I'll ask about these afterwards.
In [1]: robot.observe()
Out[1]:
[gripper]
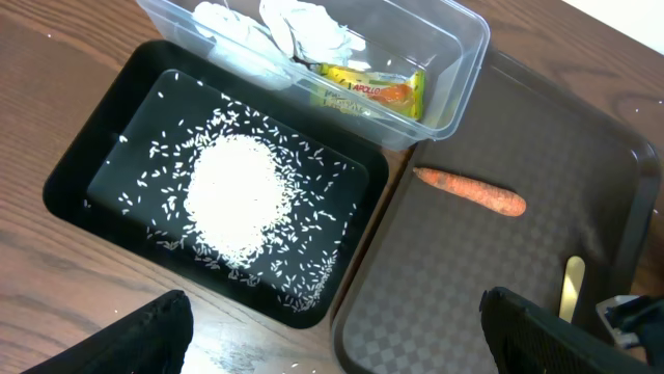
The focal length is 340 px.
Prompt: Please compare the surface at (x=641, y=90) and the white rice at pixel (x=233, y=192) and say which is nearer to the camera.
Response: The white rice at pixel (x=233, y=192) is closer to the camera.

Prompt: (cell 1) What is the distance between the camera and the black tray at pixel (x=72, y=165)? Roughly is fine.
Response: Close to 0.30 m.

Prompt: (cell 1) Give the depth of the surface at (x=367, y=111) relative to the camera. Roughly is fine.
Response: Somewhere near 0.30 m.

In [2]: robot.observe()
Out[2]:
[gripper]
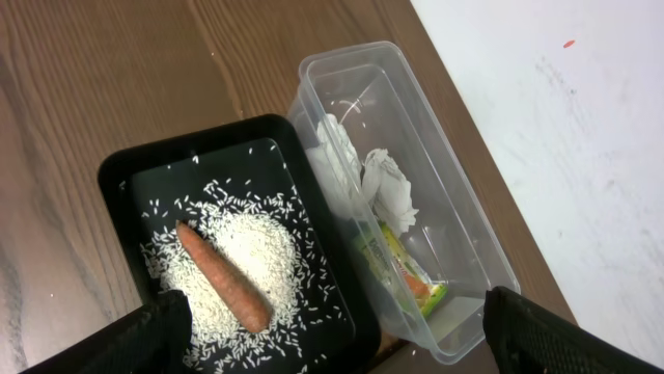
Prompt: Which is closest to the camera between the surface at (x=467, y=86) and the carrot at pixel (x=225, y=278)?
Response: The carrot at pixel (x=225, y=278) sits closer.

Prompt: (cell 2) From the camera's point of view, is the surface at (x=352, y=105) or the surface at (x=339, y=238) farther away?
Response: My answer is the surface at (x=352, y=105).

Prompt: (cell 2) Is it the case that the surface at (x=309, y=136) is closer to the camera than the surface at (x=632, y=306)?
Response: Yes

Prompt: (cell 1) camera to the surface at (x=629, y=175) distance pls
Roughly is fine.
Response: 0.43 m or so.

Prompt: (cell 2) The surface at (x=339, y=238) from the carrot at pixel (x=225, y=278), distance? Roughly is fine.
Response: Best guess: 0.13 m.

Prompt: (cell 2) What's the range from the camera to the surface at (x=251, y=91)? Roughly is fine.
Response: Approximately 0.40 m.

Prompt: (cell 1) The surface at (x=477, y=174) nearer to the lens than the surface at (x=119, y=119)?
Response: No

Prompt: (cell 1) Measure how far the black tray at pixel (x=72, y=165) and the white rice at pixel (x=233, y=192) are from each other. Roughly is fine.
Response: 0.14 m or so.

